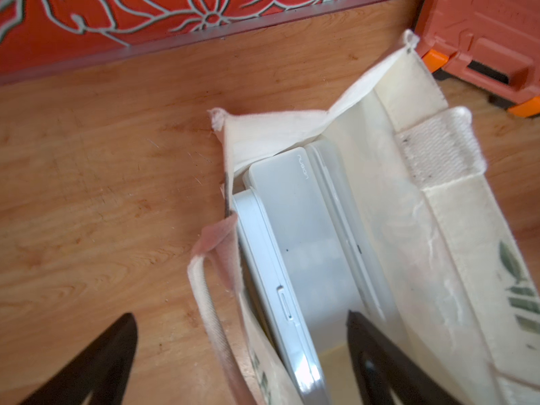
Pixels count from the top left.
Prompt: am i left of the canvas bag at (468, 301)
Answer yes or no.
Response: Yes.

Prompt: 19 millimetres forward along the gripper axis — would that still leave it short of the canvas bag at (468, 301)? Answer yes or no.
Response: Yes.

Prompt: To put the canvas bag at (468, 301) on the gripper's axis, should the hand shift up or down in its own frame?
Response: Down.

